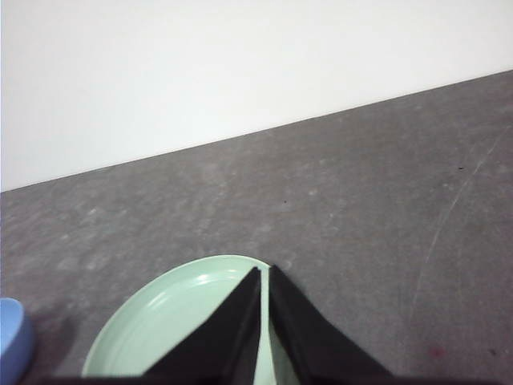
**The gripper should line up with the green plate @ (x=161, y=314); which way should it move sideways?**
Left

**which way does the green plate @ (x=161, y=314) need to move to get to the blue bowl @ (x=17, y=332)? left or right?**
Left

